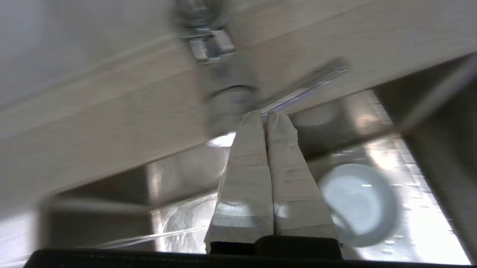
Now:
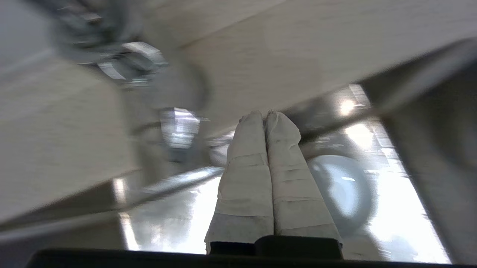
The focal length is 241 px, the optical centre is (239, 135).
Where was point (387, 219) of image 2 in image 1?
[412, 233]
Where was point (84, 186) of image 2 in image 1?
[142, 164]
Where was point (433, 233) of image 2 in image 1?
[461, 250]
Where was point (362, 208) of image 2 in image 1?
[385, 220]
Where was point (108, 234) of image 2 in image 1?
[141, 229]
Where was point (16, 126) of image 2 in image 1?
[93, 113]
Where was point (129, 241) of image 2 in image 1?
[157, 239]
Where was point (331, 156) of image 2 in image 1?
[354, 169]
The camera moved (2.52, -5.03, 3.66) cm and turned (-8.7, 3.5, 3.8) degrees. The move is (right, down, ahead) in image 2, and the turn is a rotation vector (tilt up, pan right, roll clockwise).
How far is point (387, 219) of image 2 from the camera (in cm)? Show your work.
Match in image 1: (412, 233)
Lens distortion: small
Corrected for the turn = (412, 233) rotated by (8.7, -3.5, -3.8) degrees = (388, 180)
Parallax in y = 180 - 219 = -39 px
Pixels from centre = 180 - 135 = 45 px
Depth = (focal length * move down - pixels from centre * move ahead) / parallax = (241 * (-5.03) - 45 * 3.66) / (-39) = (-1212.23 - 164.7) / (-39) = -1376.93 / (-39) = 35.3 cm
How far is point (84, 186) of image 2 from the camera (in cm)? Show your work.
Match in image 1: (142, 164)
Lens distortion: small
Corrected for the turn = (142, 164) rotated by (8.7, -3.5, -3.8) degrees = (126, 135)
Parallax in y = 135 - 186 = -51 px
Pixels from centre = 135 - 135 = 0 px
Depth = (focal length * move down - pixels from centre * move ahead) / parallax = (241 * (-5.03) - 0 * 3.66) / (-51) = (-1212.23 - 0) / (-51) = -1212.23 / (-51) = 23.8 cm
